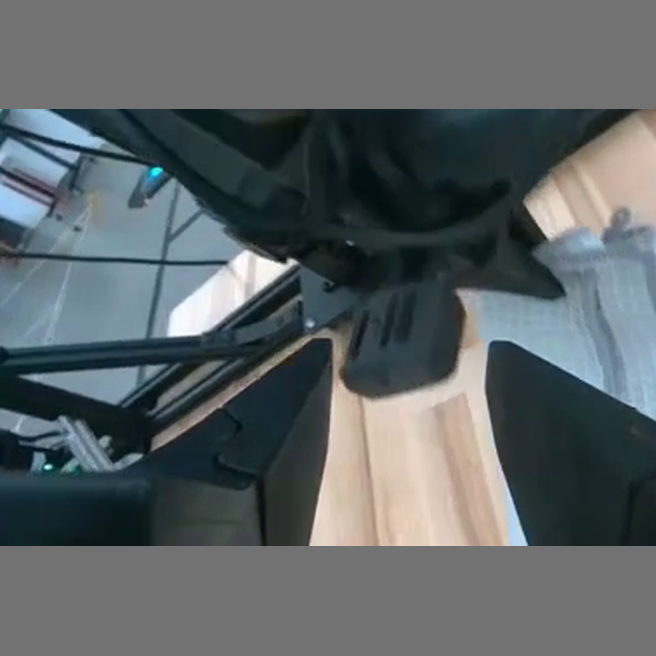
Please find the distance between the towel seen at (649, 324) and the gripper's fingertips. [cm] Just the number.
23.4

